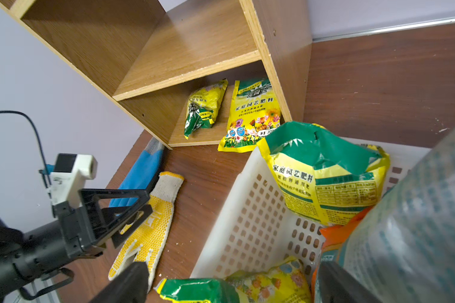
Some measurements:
Seen in the photo, is the white perforated basket near <258, 233> positioned left or right of the larger yellow-green bag near <329, 173>? Format: JSON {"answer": "left"}
In the displayed image, does the white perforated basket near <258, 233> lie down or up relative to the blue glove near <142, 172>? Format: JSON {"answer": "down"}
To land on the larger yellow-green bag near <329, 173>, should the white perforated basket near <258, 233> move up or down on screen? Format: JSON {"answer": "up"}
does moving the larger yellow-green bag near <329, 173> to the blue glove near <142, 172> mean bringing it closer to the camera or farther from the camera? Format: JSON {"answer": "farther"}
hand left of the blue glove near <142, 172>? Format: JSON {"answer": false}
The blue glove near <142, 172> is the target. Does the white perforated basket near <258, 233> need to go farther from the camera or closer to it to reach it? Answer with one word. Format: JSON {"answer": "farther"}
